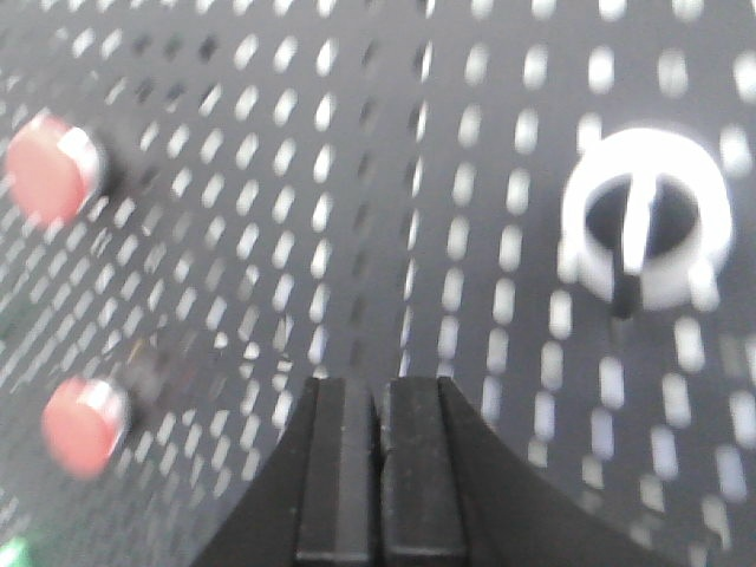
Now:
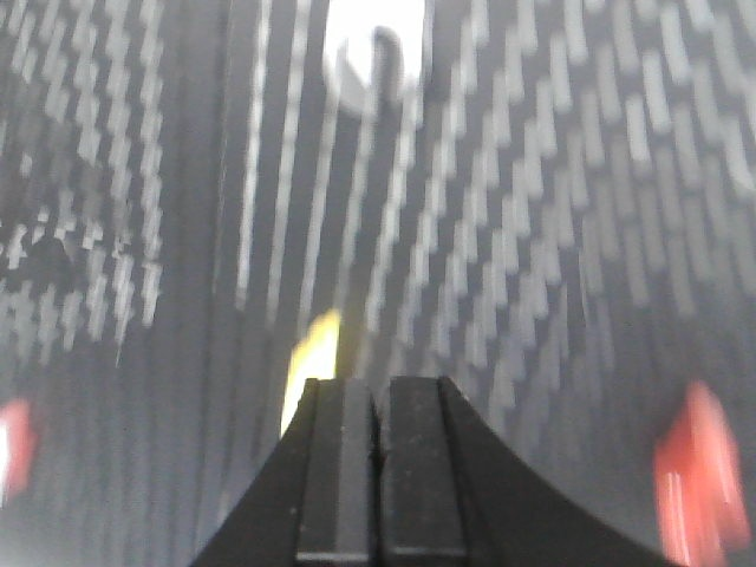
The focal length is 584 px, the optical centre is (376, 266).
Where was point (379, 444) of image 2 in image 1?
on the gripper
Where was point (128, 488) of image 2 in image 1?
out of view
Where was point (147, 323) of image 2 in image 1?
hidden
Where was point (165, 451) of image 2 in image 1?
out of view
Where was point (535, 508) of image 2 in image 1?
on the gripper
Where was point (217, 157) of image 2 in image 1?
[407, 358]
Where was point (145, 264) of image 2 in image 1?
hidden
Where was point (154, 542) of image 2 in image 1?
out of view
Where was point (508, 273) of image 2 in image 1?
out of view
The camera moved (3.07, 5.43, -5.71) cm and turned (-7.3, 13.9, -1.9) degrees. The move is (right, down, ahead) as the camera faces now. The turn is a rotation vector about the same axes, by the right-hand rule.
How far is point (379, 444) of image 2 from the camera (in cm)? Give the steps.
Same point in image 1: it moves with the camera, so can't triangulate
Estimated depth ≈ 8.9 cm
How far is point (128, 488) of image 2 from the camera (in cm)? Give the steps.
Same point in image 1: out of view, so can't triangulate
Estimated depth ≈ 35.5 cm
